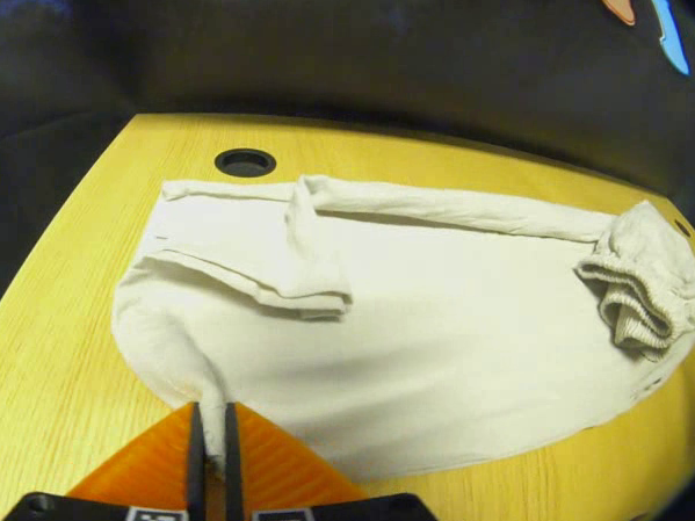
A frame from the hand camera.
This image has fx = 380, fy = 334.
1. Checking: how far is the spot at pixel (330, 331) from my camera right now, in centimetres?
Estimated at 17.1 cm.
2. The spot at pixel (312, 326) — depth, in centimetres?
About 17.1 cm.
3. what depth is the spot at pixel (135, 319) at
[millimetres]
The spot at pixel (135, 319) sits about 145 mm away.
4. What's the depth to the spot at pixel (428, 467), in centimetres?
It's roughly 13.2 cm from the lens.
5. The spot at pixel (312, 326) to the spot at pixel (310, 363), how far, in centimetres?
About 2.2 cm, straight-line.
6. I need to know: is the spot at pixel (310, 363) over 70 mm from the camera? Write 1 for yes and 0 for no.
1
